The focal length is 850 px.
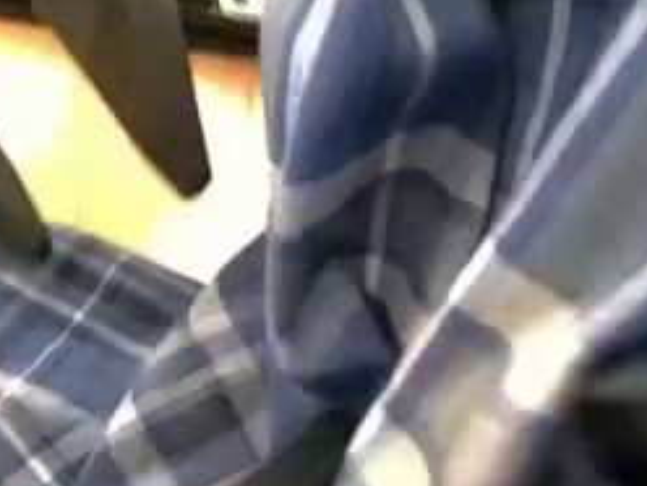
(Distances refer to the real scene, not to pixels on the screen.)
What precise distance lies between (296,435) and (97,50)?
0.117 m

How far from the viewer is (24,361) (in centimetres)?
22.1

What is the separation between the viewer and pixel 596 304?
0.070 metres

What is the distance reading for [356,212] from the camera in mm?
94

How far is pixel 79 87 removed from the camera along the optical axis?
360mm

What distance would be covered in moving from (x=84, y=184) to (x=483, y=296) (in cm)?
25.9

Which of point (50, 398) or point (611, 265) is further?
point (50, 398)

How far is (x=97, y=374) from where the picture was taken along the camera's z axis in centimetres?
22.2

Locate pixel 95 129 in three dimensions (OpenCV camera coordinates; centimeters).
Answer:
(-8.8, -4.3, 34.1)

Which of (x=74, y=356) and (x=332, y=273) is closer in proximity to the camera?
(x=332, y=273)

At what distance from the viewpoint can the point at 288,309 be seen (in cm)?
9.8

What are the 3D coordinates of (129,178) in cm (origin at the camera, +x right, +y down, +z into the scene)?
(-7.1, -2.3, 32.1)

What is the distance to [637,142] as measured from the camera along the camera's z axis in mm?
68

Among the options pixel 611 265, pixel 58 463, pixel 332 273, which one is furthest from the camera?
pixel 58 463

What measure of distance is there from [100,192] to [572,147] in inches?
10.27

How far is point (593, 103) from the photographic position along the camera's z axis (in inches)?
2.77

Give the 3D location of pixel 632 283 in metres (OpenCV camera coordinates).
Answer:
(0.026, 0.003, 0.068)

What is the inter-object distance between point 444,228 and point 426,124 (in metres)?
0.012

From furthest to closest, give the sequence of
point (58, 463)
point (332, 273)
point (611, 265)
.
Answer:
point (58, 463), point (332, 273), point (611, 265)

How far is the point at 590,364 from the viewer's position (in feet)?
0.228
